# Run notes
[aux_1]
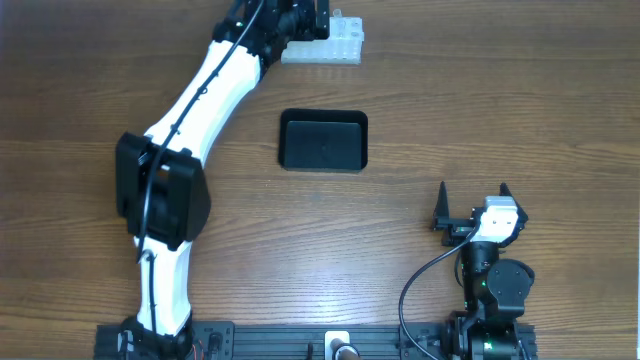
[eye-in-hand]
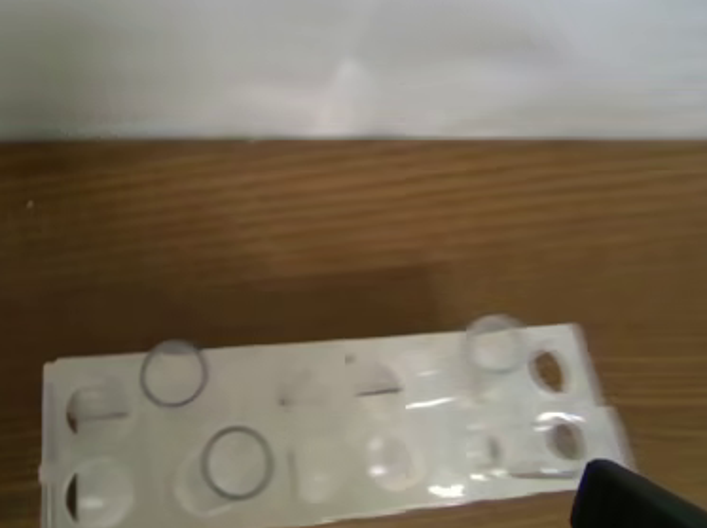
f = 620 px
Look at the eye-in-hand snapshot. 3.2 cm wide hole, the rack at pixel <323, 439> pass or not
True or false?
false
